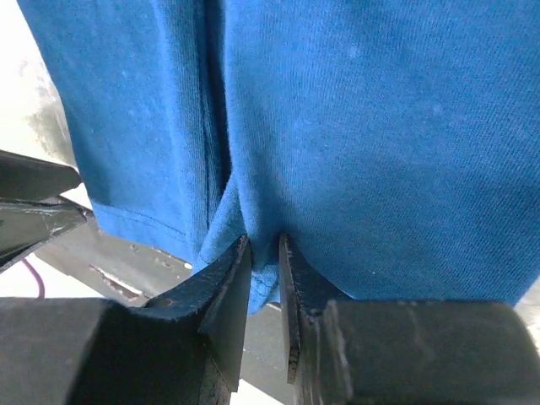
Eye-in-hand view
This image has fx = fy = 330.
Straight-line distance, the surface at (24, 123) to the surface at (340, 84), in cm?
23.6 cm.
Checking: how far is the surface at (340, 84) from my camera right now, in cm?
8.7 cm.
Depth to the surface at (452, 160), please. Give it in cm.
8.6 cm.
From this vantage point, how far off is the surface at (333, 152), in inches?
3.9 in.
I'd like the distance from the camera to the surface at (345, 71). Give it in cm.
8.4 cm.
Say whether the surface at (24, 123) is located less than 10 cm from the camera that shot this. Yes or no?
No.
